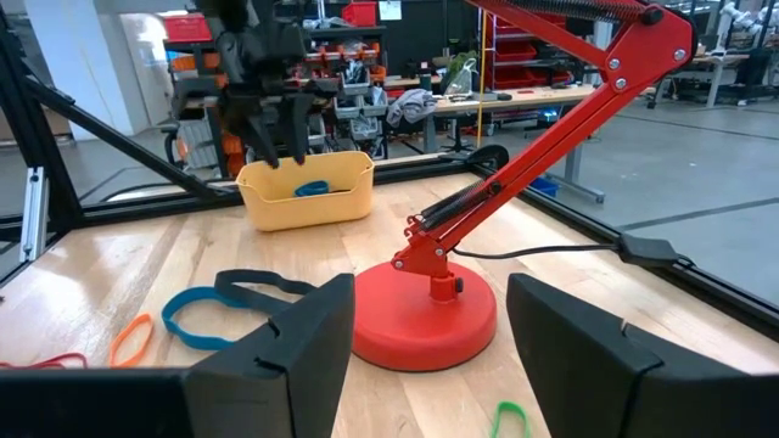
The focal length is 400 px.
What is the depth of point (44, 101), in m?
0.564
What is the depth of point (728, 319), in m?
0.341
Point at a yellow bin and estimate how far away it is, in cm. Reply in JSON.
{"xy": [280, 212], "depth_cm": 56.8}
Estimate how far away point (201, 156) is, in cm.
258.7
